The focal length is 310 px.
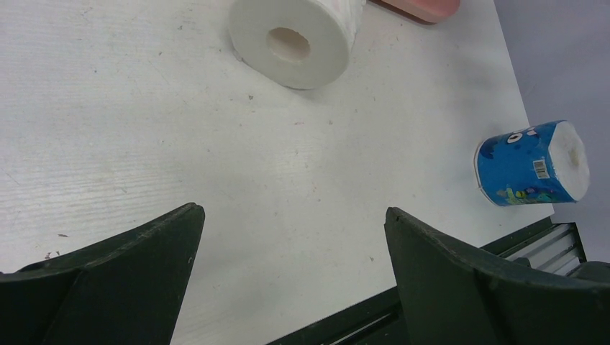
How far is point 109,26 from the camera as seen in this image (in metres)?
0.248

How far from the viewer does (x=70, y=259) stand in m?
0.080

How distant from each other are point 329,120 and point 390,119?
96 millimetres

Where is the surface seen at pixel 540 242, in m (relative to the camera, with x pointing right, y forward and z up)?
(0.416, 0.540, -0.116)

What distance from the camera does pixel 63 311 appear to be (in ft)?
0.211

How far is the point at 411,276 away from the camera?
0.367 feet

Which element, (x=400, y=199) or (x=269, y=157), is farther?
(x=400, y=199)

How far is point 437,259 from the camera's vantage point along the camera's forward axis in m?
0.090

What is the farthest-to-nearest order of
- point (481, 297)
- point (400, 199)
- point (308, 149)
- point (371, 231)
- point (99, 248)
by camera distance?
1. point (400, 199)
2. point (371, 231)
3. point (308, 149)
4. point (99, 248)
5. point (481, 297)

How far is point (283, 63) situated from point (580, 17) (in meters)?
0.598

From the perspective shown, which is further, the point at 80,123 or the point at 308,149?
the point at 308,149

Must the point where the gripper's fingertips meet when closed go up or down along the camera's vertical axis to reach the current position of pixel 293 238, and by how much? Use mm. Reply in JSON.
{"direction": "down", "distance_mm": 42}

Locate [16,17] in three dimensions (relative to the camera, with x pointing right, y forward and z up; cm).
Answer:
(-20.3, 21.8, 11.2)

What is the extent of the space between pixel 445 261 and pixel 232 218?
21.0 centimetres

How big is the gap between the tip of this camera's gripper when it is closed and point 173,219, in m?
0.055

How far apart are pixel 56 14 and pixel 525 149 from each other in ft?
1.717

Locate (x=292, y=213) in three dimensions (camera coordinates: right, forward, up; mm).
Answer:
(-10, 300, -35)

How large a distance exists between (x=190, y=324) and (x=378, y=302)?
0.635 ft

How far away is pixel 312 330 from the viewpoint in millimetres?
287

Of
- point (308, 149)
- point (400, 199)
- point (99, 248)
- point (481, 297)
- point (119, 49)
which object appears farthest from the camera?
point (400, 199)

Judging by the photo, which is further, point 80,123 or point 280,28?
point 280,28

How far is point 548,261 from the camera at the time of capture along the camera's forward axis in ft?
1.772

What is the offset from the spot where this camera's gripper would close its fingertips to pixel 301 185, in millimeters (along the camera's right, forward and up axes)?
(3, 161, 8)

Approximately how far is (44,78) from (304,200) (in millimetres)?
227

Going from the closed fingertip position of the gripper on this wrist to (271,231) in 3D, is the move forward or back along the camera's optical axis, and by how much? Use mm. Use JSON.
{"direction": "forward", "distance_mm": 136}

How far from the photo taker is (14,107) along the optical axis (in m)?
0.208

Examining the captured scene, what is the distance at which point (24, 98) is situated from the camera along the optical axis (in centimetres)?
21.2
